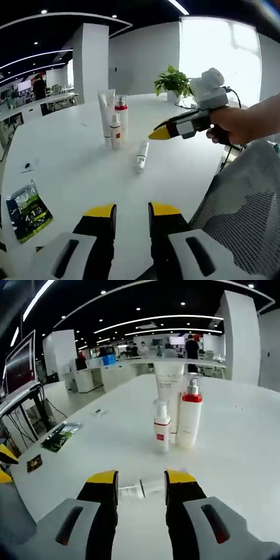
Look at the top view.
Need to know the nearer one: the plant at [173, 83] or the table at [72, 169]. table
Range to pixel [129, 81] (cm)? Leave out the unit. 308
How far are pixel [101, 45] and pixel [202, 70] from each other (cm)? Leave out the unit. 228
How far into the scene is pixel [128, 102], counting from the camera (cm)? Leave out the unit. 106
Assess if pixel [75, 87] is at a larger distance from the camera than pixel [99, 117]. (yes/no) Yes.
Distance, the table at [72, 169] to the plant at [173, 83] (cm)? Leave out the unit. 108
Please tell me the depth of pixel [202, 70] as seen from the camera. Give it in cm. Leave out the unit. 195
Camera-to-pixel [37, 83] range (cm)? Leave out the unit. 271
